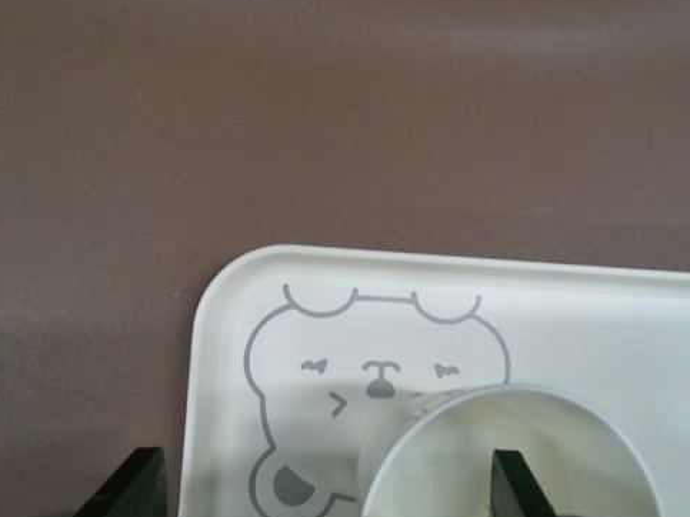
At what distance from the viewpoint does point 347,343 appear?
21.2 cm

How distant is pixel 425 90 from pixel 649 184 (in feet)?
0.35

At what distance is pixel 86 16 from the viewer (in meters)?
0.22

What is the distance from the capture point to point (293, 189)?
8.73 inches

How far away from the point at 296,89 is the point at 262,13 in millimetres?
35

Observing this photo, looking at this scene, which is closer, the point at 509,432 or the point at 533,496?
the point at 533,496

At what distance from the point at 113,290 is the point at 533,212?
0.17m

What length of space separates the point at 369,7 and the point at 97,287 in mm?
158

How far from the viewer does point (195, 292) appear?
0.698 feet

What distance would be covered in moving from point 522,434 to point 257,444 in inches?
3.84

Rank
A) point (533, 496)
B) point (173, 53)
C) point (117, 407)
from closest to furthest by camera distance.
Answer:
point (533, 496), point (117, 407), point (173, 53)

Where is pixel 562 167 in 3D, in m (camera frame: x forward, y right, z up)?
(0.234, 0.093, 0.039)

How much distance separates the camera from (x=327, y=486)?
20.4 cm

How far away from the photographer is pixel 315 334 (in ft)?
0.69

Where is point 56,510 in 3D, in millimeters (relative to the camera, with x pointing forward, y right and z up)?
(197, -103, -90)

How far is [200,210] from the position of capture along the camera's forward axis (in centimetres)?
21.7

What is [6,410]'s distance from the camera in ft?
0.66

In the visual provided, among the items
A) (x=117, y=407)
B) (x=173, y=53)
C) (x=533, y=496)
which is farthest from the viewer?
(x=173, y=53)

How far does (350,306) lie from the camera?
0.21 m

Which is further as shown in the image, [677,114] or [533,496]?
[677,114]

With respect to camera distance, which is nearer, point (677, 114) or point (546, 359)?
point (546, 359)

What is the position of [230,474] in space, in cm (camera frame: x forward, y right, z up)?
(20.1, -4.2, -7.9)

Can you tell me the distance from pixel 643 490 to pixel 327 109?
0.572 ft
